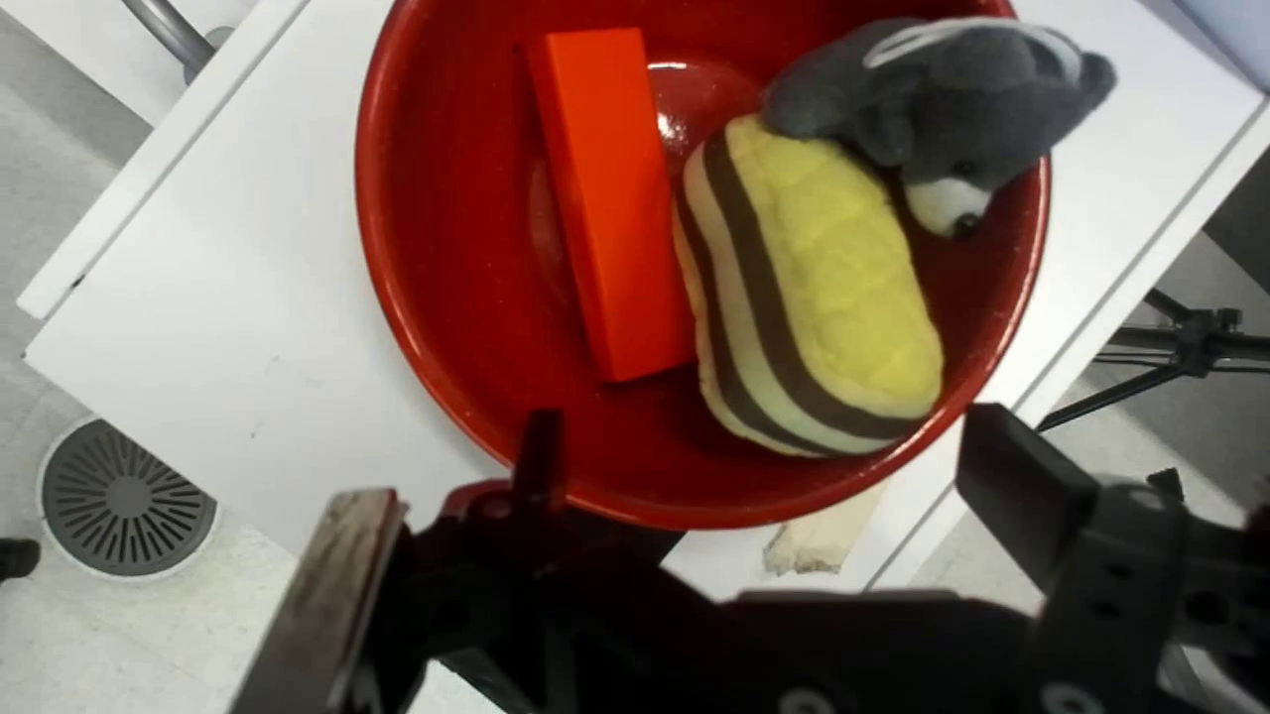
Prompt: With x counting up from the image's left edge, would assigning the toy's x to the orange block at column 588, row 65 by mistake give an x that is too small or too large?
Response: too large

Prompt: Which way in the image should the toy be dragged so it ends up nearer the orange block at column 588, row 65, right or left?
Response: left

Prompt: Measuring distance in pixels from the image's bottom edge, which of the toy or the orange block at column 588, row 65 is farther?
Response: the orange block

